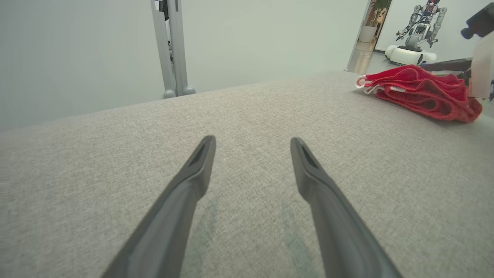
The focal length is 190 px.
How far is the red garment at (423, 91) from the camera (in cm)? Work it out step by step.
Physical size ~ 5.9 cm
Endpoints: (418, 113), (428, 72)
Apparent size = sqrt((428 - 418)**2 + (113 - 72)**2) = 42 px
Depth = focal length * physical size / apparent size = 190 * 5.9 / 42 = 26.7 cm
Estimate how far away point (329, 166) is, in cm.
16.0
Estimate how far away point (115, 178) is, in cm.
13.2
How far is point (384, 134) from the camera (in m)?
0.215
